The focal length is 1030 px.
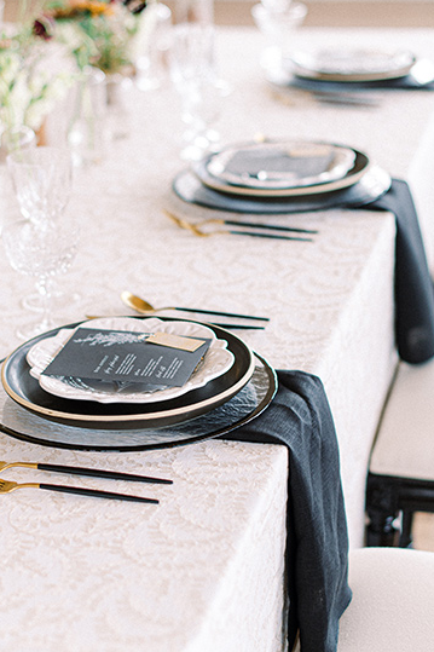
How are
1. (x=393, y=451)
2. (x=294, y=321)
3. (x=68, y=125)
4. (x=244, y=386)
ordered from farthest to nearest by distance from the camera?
(x=68, y=125) > (x=393, y=451) > (x=294, y=321) > (x=244, y=386)

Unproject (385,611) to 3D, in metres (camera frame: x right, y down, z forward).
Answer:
(0.19, 0.33, 1.18)

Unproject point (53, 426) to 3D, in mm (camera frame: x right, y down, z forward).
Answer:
(-164, 101, 1036)

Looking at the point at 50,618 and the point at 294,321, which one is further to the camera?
the point at 294,321

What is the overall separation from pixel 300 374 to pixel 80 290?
1.32 ft

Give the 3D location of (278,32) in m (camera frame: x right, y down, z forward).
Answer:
(0.15, -0.72, 2.53)

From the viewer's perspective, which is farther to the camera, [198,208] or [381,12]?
[381,12]

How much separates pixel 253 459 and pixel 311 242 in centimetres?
60

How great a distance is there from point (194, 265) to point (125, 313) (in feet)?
0.60

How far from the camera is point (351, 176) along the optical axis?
168 centimetres

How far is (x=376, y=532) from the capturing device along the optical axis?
5.33ft

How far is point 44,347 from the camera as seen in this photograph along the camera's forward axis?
1136 millimetres

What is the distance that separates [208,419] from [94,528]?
0.18m

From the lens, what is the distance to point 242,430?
1.03 metres

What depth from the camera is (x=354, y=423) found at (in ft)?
4.77

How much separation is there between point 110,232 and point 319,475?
0.64 metres

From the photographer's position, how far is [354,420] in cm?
145

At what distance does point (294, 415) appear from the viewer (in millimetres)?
1053

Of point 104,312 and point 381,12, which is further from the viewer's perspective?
point 381,12

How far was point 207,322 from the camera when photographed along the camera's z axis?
1243mm

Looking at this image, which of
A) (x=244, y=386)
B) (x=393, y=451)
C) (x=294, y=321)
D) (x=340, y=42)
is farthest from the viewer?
(x=340, y=42)

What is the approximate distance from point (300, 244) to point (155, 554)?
2.47 ft

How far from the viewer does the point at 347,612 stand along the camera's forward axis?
1.18 m
